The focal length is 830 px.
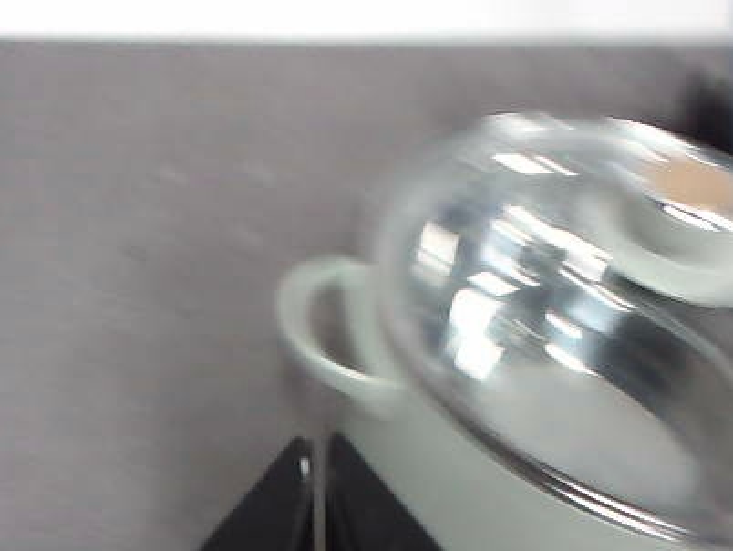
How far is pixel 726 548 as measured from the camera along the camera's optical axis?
0.286 metres

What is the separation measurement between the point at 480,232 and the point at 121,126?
0.358 meters

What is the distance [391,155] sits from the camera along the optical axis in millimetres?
672

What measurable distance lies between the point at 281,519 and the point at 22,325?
0.445m

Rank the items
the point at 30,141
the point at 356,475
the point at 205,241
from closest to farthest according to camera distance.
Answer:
the point at 356,475 → the point at 205,241 → the point at 30,141

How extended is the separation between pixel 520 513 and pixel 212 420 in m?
0.214

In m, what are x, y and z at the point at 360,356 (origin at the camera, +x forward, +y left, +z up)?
(0.355, 0.003, -0.035)

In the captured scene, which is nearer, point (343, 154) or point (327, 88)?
point (343, 154)

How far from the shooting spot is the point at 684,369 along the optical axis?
471 mm

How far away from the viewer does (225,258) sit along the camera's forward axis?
0.562m

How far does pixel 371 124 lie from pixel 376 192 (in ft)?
0.301

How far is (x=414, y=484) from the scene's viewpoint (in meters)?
0.342

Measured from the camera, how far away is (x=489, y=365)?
1.506 feet

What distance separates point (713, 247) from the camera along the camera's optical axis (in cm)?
32.3

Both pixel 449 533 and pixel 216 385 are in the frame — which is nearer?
pixel 449 533

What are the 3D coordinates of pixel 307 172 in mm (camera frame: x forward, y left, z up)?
(643, 46, 81)

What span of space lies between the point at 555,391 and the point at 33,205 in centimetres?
37.7

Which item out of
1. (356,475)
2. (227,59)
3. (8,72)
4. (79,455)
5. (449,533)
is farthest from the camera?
(227,59)

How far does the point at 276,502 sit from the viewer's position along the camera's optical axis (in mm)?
103

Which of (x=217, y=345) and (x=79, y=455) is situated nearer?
(x=79, y=455)

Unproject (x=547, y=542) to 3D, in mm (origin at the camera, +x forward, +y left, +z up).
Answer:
(303, -65, -96)

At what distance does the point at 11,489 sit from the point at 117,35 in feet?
1.544

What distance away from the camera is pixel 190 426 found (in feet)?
1.504
